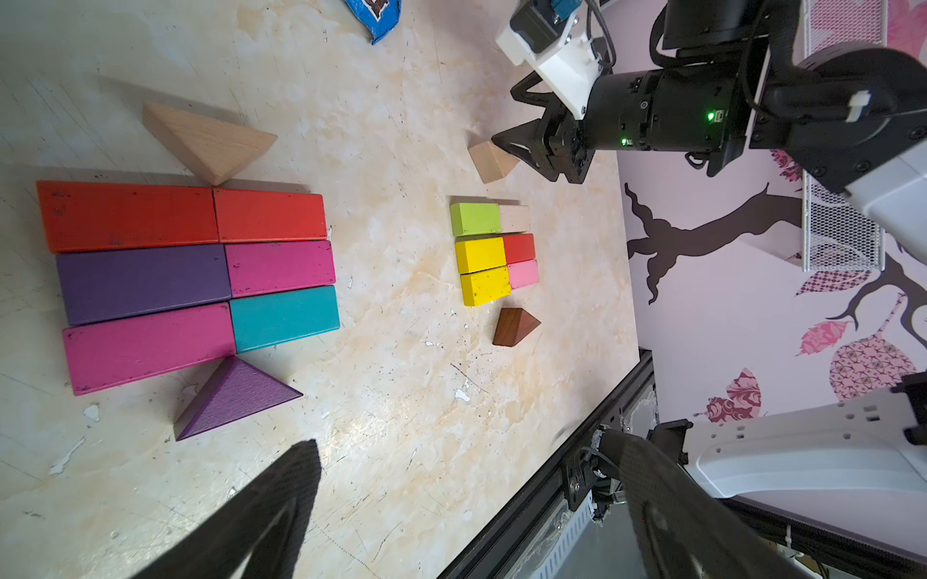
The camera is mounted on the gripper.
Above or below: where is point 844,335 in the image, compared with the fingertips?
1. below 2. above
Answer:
2
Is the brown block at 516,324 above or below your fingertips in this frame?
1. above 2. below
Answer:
1
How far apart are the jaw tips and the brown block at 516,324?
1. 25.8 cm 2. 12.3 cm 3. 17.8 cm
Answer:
1
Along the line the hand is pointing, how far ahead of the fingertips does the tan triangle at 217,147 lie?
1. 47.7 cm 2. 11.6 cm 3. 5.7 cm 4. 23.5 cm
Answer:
2
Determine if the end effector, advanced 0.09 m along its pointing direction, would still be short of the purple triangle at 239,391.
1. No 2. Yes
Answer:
1
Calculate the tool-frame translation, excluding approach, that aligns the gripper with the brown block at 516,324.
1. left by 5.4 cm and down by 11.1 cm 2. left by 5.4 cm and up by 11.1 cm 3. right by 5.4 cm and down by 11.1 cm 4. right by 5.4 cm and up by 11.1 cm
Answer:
3
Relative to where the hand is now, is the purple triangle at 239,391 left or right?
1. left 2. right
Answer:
1
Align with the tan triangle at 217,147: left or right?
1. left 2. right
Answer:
1
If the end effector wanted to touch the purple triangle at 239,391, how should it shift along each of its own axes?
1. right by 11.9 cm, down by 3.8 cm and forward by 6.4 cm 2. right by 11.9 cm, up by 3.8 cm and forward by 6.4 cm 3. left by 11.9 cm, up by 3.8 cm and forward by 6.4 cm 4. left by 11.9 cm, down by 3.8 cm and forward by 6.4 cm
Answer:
4
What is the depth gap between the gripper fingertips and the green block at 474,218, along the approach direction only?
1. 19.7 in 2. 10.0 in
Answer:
2
